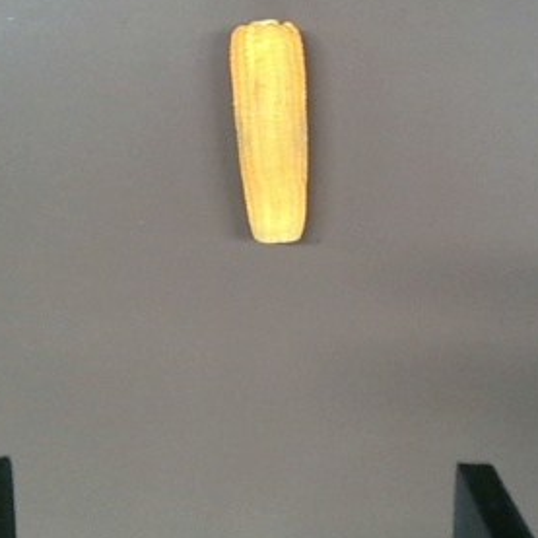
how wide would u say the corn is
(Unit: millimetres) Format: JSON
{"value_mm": 46}
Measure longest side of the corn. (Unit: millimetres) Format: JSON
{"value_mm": 150}
